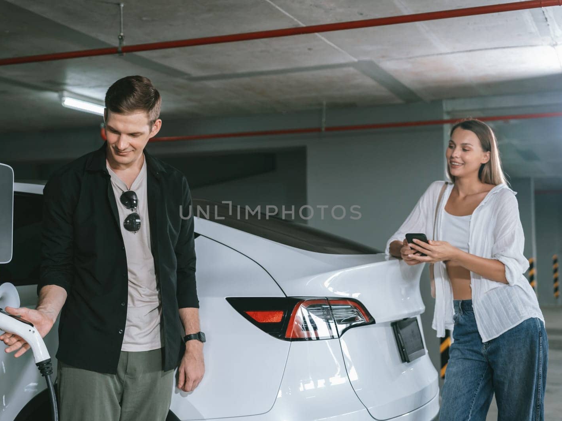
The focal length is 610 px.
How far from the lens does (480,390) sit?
7.44 feet

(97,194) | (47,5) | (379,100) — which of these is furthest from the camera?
(379,100)

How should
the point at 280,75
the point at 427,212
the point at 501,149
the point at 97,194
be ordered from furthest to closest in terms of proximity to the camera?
the point at 501,149 > the point at 280,75 > the point at 427,212 > the point at 97,194

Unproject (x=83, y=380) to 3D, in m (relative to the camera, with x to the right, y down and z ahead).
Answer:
(-0.52, 0.45, 1.60)

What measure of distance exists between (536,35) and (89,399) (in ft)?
15.0

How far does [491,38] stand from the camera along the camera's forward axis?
498cm

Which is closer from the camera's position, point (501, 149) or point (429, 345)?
point (429, 345)

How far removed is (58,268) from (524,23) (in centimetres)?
413

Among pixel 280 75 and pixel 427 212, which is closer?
pixel 427 212

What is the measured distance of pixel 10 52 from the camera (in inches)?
211

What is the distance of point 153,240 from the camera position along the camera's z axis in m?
1.68

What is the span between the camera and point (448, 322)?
7.63ft

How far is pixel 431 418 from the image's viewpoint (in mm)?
2200

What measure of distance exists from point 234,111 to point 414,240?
6.46 meters

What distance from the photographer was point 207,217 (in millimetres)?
2280

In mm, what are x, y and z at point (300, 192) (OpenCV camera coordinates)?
(336, -310, 10485)

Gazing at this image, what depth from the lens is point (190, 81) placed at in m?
6.50

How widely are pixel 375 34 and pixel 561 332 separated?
8.14m

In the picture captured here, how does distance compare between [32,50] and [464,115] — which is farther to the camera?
[464,115]

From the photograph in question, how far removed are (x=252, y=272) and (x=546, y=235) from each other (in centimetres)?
1826

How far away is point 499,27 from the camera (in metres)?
4.70

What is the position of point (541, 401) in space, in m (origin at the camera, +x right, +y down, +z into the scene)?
(0.91, 0.66, 2.15)

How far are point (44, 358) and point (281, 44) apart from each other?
409 centimetres
